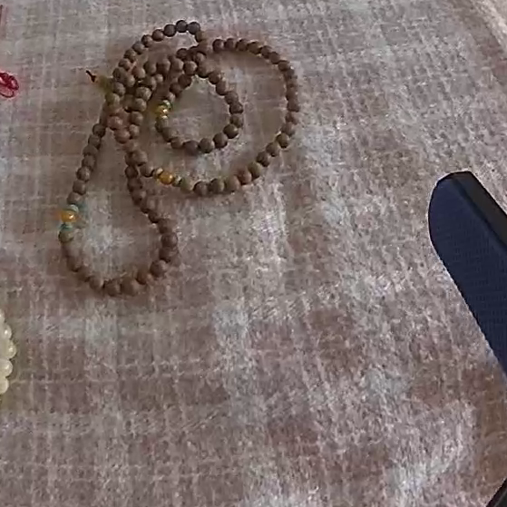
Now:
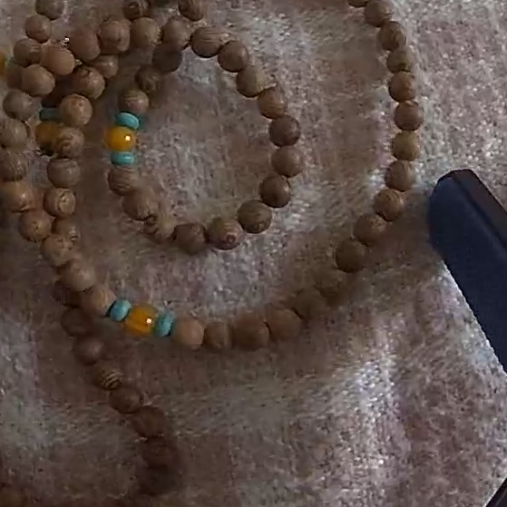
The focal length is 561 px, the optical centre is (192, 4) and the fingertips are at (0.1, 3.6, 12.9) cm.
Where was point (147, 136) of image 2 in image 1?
[174, 112]
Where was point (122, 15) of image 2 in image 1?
[165, 60]
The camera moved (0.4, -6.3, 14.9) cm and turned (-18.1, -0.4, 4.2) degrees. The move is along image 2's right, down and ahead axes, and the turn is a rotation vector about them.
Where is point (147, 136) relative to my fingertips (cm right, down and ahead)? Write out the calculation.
In image 1: (174, 112)
Lens distortion: small
Corrected for the turn = (174, 112) rotated by (18.1, 0.4, -4.2) degrees = (179, -66)
Shift in y = -66 - 136 = -202 px
Pixels from centre = -66 - 4 = -70 px
Depth = (focal length * move down - pixels from centre * move ahead) / shift = (561 * (-6.3) - (-70) * 14.9) / (-202) = (-3534.3 - (-1043)) / (-202) = -2491.3 / (-202) = 12.3 cm
Right of the camera = (x - centre x) * depth / focal length = (147 - 192) * 12.3 / 561 = -1.0 cm
Down from the camera = (y - centre y) * depth / focal length = (136 - 4) * 12.3 / 561 = 2.9 cm
From the fingertips = (right, down, depth) - fingertips = (-1.0, 2.9, 12.3) - (0.1, 3.6, 12.9) = (-1.1, -0.7, -0.6) cm
Between the fingers? yes
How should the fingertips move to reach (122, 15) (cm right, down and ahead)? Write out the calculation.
In image 1: (165, 60)
Lens distortion: small
Corrected for the turn = (165, 60) rotated by (18.1, 0.4, -4.2) degrees = (166, -117)
Shift in y = -117 - 15 = -132 px
Pixels from centre = -117 - 4 = -121 px
Depth = (focal length * move down - pixels from centre * move ahead) / shift = (561 * (-6.3) - (-121) * 14.9) / (-132) = (-3534.3 - (-1802.9)) / (-132) = -1731.4 / (-132) = 13.1 cm
Right of the camera = (x - centre x) * depth / focal length = (122 - 192) * 13.1 / 561 = -1.6 cm
Down from the camera = (y - centre y) * depth / focal length = (15 - 4) * 13.1 / 561 = 0.3 cm
From the fingertips = (right, down, depth) - fingertips = (-1.6, 0.3, 13.1) - (0.1, 3.6, 12.9) = (-1.7, -3.3, 0.2) cm
Between the fingers? no
